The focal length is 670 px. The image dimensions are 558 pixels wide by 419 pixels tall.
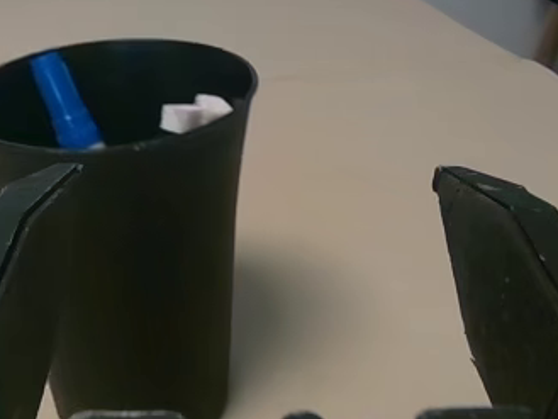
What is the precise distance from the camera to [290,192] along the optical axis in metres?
0.352

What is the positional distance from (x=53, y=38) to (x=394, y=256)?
42.1 cm

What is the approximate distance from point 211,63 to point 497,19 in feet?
5.108

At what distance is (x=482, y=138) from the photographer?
41.1 cm

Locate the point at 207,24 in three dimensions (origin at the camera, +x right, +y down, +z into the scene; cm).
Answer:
(-6.7, -17.7, 62.4)

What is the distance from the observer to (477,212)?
114 mm

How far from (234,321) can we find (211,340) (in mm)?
57

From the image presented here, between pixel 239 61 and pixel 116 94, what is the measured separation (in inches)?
1.88

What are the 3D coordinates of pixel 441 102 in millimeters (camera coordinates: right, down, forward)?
(107, -72, 455)

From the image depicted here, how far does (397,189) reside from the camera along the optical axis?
357 millimetres

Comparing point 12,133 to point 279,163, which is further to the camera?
point 279,163

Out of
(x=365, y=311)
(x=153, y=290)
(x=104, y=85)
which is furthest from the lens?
(x=365, y=311)

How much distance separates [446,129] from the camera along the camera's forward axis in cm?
42.0

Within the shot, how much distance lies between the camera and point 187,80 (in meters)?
0.210

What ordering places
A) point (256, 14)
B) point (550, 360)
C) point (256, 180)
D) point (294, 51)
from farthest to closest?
point (256, 14) → point (294, 51) → point (256, 180) → point (550, 360)

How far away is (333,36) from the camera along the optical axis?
0.588 m

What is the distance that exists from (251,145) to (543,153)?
16.3 centimetres

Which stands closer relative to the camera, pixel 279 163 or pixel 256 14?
pixel 279 163

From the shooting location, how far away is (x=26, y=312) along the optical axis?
93mm

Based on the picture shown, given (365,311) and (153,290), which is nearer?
(153,290)

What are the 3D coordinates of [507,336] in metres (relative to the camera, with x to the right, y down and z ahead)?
(0.032, 0.018, 0.103)

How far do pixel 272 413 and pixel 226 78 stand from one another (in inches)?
4.37

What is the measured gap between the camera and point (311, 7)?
670mm
